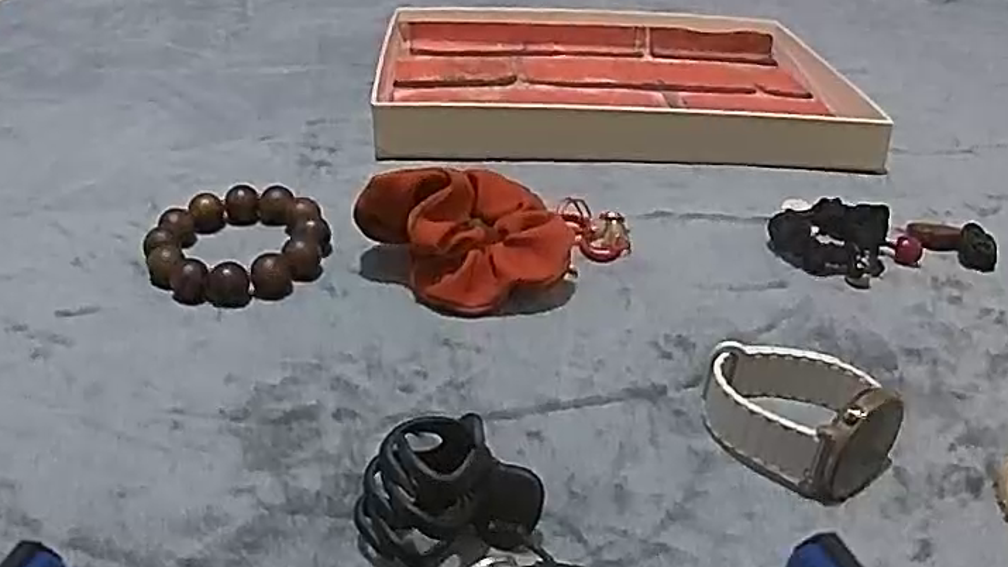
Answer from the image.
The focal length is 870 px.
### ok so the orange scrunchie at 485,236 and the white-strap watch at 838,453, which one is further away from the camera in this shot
the orange scrunchie

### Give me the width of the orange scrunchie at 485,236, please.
0.063 m

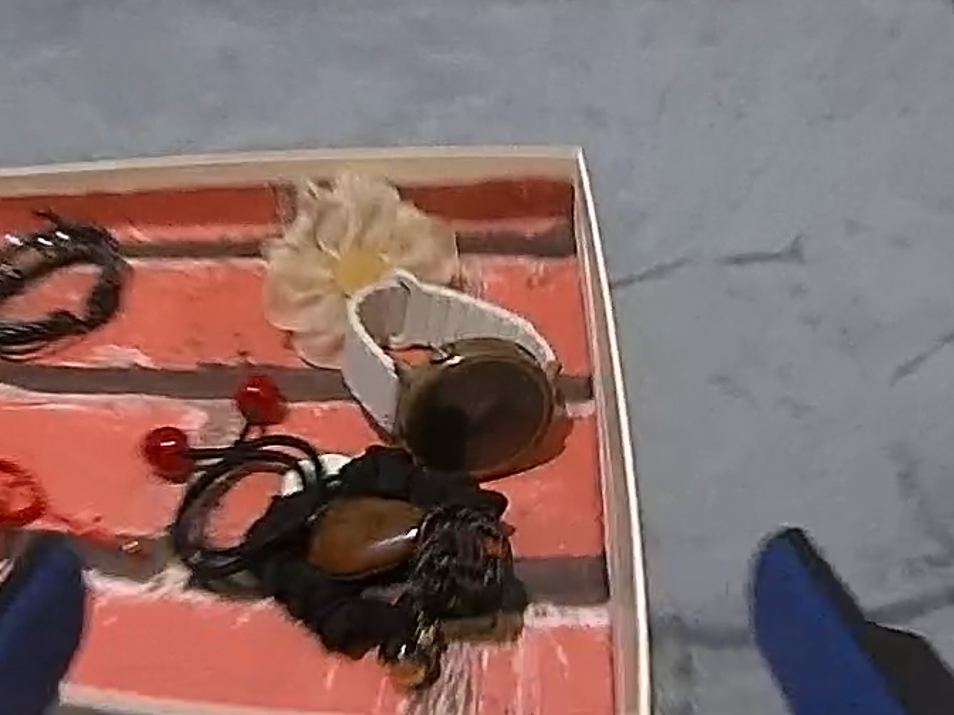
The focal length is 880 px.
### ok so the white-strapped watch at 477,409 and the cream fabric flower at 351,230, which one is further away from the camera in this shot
the cream fabric flower

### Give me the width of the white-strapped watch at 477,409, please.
0.065 m

